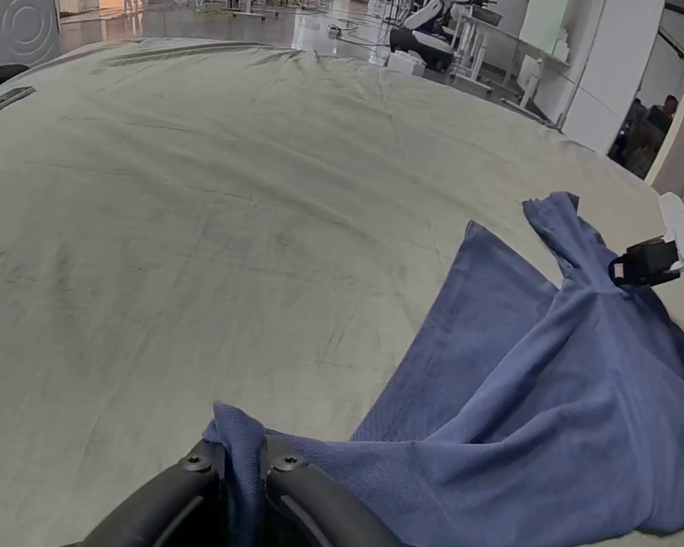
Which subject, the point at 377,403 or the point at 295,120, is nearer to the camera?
the point at 377,403

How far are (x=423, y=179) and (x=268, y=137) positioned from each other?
0.626 feet

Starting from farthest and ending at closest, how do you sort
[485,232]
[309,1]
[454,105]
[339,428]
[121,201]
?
1. [309,1]
2. [454,105]
3. [485,232]
4. [121,201]
5. [339,428]

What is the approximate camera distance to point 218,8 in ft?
14.112

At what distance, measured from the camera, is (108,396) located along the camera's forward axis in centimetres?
15.6

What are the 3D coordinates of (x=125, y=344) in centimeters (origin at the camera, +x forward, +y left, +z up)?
(18.0, 12.7, -4.3)

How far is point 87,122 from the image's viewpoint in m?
0.361

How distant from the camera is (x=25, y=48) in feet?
4.192

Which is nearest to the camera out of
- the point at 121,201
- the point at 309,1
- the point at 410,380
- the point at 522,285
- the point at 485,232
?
the point at 410,380

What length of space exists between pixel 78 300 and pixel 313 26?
207.82 inches

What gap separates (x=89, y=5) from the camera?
4.239 metres

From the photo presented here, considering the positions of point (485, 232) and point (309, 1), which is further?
point (309, 1)

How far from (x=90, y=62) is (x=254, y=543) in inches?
35.94

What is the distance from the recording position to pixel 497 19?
302.9 centimetres

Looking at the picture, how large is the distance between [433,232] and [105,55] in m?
0.850

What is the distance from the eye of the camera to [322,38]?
3.635 meters

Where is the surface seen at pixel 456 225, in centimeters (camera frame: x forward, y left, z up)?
(36.4, -12.2, 5.0)

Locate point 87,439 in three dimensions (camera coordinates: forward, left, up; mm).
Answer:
(136, 126, -89)

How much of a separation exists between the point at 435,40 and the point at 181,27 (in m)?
3.009

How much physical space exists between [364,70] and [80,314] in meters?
0.813

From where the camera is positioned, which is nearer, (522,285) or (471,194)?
(522,285)

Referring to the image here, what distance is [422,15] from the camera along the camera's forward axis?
3173 millimetres

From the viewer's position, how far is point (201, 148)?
0.354 meters
